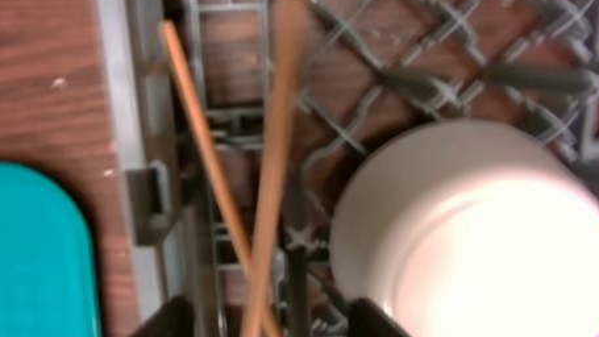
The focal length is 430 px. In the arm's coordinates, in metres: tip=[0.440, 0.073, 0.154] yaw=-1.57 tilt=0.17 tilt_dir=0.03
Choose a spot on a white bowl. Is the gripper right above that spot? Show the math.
White bowl: at (475, 238)
Spot straight below the gripper: (271, 154)
Offset right in the picture ~ 0.075 m
Offset up in the picture ~ -0.008 m
Picture right, in the arm's axes = (cos(yaw), sin(yaw)) = (cos(-1.57), sin(-1.57)) = (0.001, -1.000)
Picture up, in the arm's axes = (-sin(yaw), cos(yaw)) = (1.000, 0.001)
Move = offset right * picture right + offset up * picture up = 0.075 * (0.001, -1.000) + (-0.008) * (1.000, 0.001) = (-0.008, -0.075) m
New position = tip + move = (0.440, 0.073) + (-0.008, -0.075) = (0.432, -0.002) m
Distance to move = sqrt((-0.008)**2 + (-0.075)**2) = 0.075 m
Lined up (within 0.02 m)? 0.075 >= 0.02, so no
